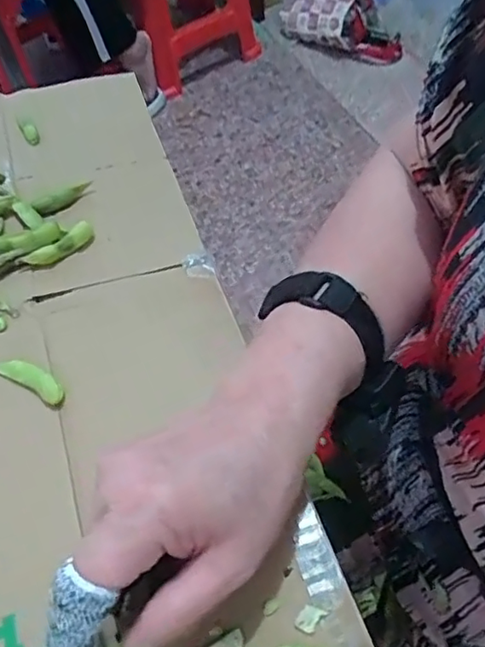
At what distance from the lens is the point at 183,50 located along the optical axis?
164.6 centimetres

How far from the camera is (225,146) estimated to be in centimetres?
150.9

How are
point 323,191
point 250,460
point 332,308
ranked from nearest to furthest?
point 250,460 < point 332,308 < point 323,191

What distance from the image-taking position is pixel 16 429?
0.321 metres

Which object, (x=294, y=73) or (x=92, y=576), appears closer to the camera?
(x=92, y=576)

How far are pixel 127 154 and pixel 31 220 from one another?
96 mm

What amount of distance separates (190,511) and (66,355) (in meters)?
0.168

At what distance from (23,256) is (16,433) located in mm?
124

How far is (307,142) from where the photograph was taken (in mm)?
1512

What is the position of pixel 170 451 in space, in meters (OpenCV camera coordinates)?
(-0.029, 0.052, 0.229)

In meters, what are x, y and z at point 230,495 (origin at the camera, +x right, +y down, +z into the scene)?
(-0.005, 0.067, 0.221)

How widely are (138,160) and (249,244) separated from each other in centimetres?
89.1

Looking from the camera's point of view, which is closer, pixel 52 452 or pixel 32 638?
pixel 32 638

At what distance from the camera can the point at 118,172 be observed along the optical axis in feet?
1.494

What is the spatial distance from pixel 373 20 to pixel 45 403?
1643 mm

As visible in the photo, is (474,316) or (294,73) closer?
(474,316)

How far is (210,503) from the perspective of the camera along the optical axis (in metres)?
0.218

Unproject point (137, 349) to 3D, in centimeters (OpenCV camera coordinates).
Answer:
(-6.4, 1.6, 35.4)

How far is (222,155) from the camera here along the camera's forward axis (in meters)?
1.497

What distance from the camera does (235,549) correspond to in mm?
221

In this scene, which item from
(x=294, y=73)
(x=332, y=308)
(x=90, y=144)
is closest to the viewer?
(x=332, y=308)

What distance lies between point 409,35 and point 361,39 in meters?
0.147

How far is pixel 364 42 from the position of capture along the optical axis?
5.382 ft
